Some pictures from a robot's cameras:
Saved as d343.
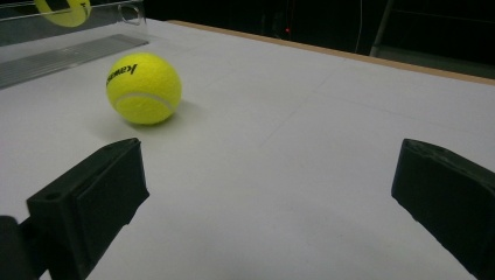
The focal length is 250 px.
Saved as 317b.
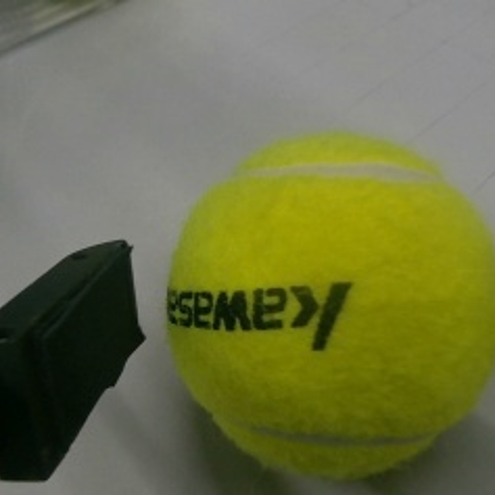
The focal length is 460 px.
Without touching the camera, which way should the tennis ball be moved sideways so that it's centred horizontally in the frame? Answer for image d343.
Right.
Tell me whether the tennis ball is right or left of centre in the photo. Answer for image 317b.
Right.
